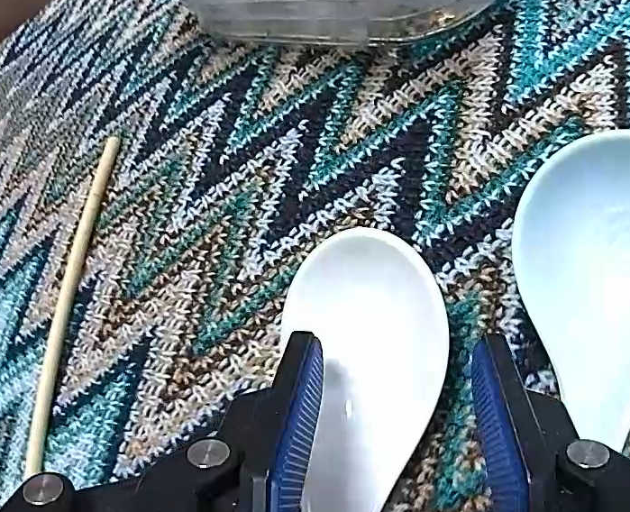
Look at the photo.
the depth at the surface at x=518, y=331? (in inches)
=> The surface at x=518, y=331 sits about 4.9 in away.
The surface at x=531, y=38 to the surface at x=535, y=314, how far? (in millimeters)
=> It comes to 96 mm.
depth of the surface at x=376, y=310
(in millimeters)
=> The depth is 129 mm.
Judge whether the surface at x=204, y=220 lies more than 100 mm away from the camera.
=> Yes.
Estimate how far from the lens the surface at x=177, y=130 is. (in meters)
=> Depth: 0.208 m.
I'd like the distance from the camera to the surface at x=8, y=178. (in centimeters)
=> 25.4 cm or so.
